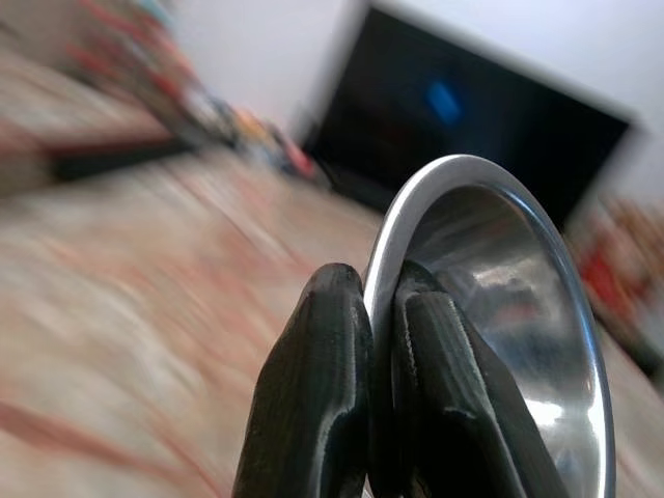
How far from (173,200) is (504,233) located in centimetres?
53.9

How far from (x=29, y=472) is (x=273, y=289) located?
0.938 ft

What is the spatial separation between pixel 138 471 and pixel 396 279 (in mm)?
227

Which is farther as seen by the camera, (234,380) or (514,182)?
(234,380)

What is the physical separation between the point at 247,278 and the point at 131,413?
228 mm

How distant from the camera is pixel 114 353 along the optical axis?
0.999 feet

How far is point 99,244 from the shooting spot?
1.382ft

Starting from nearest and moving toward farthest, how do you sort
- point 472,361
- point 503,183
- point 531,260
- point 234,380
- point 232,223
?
point 472,361 → point 503,183 → point 531,260 → point 234,380 → point 232,223

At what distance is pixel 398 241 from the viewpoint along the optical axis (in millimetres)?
89

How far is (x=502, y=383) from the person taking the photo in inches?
2.41

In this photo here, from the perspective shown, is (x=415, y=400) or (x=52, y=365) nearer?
(x=415, y=400)

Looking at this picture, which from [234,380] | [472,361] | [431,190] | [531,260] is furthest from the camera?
[234,380]

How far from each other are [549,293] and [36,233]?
437mm

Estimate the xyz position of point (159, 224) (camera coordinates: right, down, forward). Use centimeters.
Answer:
(-21.6, -2.9, 51.3)

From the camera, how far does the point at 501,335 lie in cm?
16.6

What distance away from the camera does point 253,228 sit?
0.62m

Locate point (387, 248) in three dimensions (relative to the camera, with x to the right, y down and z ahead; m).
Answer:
(0.010, 0.000, 0.086)

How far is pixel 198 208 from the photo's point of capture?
60.7cm

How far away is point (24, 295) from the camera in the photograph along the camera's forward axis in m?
0.32

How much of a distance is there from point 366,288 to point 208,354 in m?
0.29

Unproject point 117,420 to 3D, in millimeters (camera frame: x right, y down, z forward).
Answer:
(-134, 106, 257)

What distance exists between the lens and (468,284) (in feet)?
0.53

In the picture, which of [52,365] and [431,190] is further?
[52,365]
